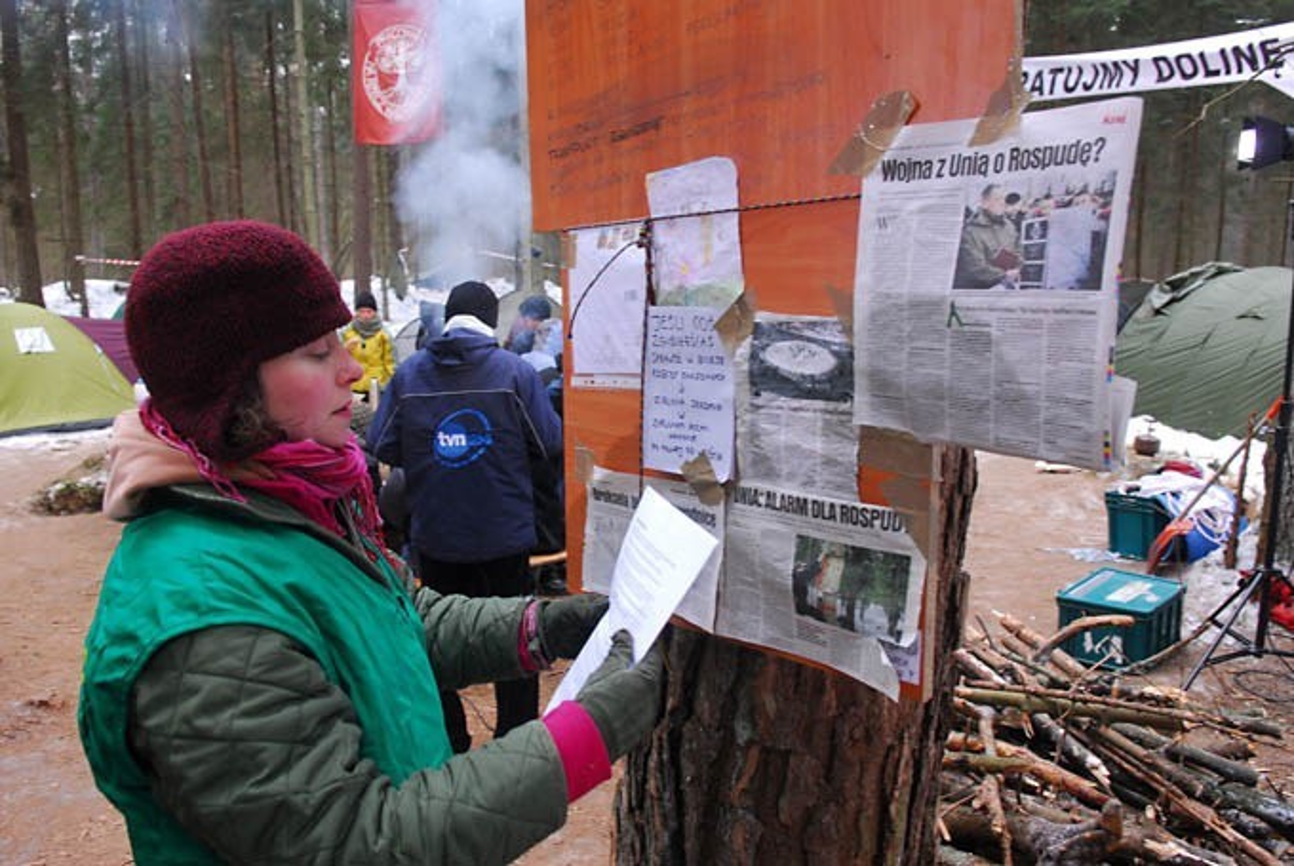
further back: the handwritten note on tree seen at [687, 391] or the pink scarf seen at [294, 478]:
the handwritten note on tree
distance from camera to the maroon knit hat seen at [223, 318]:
123 cm
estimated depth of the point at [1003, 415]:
119 cm
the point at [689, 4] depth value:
146 cm
